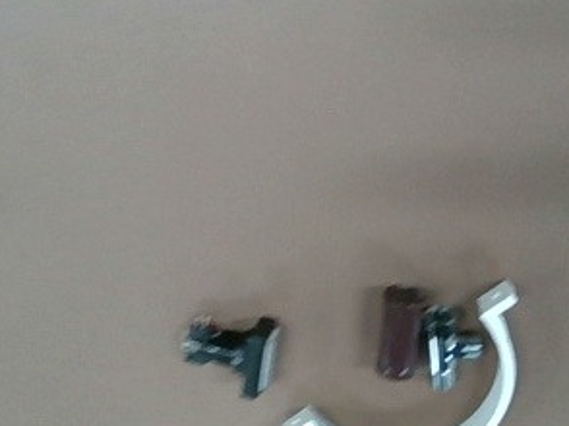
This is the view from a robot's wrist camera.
estimated 3D distance, the spot at pixel [229, 423] to the spot at pixel [506, 140]: 293mm
Euclidean the spot at pixel [219, 334]–the spot at pixel [509, 51]: 277mm
the spot at pixel [229, 423] camera distance: 575mm
the spot at pixel [101, 95] camera distance: 495mm
farther from camera (the spot at pixel [509, 51] vs the spot at pixel [146, 275]): the spot at pixel [146, 275]
distance from camera to the spot at pixel [219, 334]: 541mm
the spot at pixel [506, 140] depth (from camera): 482mm
camera range to the spot at pixel [281, 419]: 570mm
